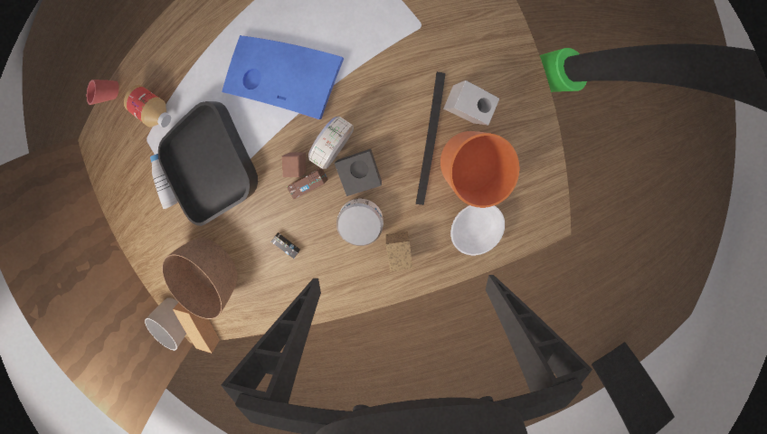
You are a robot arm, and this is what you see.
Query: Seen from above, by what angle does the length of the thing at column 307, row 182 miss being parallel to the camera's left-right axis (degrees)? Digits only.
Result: 25
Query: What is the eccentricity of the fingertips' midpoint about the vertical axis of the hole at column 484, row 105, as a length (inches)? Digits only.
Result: 7.0
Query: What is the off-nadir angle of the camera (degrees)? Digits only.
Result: 23
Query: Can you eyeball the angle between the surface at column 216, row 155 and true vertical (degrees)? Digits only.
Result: 90
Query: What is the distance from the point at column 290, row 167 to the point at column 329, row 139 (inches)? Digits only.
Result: 4.0
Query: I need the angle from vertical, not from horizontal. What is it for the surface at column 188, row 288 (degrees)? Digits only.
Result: 5
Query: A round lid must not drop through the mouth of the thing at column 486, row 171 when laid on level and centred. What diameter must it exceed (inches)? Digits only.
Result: 4.4
